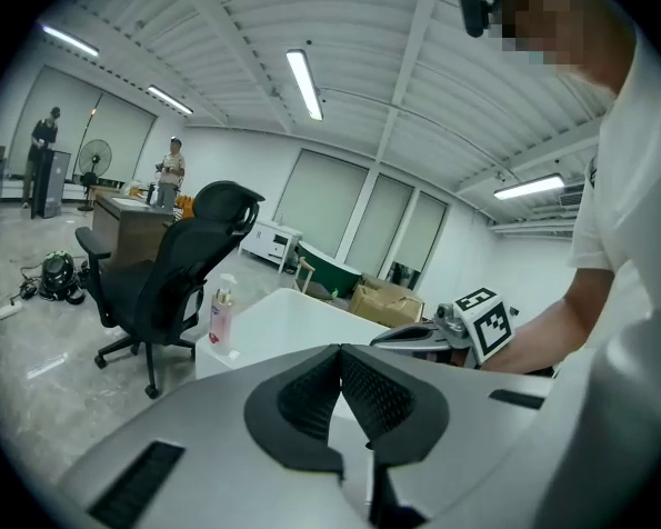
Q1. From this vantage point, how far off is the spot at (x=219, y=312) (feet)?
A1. 1.3 ft

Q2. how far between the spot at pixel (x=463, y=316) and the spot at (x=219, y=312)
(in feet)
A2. 1.7 ft

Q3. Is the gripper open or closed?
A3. Closed, or nearly so.

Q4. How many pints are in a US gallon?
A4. 8 pints

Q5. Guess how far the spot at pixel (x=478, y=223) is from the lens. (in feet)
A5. 9.4 ft

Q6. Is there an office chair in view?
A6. Yes, a black one.

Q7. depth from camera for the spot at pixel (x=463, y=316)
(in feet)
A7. 0.5 ft

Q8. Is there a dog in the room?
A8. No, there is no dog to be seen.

